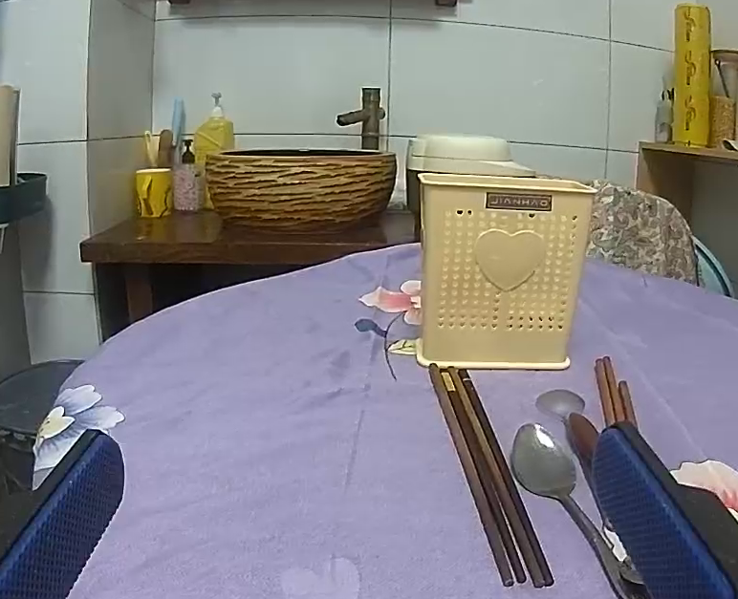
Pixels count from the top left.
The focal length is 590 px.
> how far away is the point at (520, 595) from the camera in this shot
The point at (520, 595) sits about 24 cm away.
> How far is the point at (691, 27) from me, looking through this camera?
It's roughly 116 cm from the lens.
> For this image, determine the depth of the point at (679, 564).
That's 7 cm.
